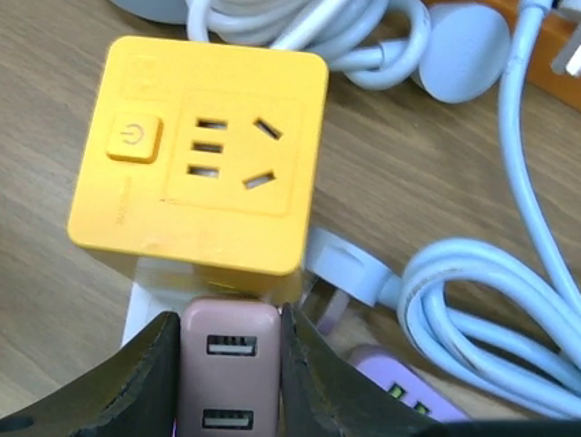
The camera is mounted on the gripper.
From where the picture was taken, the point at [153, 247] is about 12.1 cm away.
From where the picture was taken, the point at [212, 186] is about 12.5 cm away.
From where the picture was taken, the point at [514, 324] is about 21.4 cm away.
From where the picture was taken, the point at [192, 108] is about 13.1 cm away.
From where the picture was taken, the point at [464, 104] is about 23.9 cm away.
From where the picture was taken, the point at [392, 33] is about 24.5 cm away.
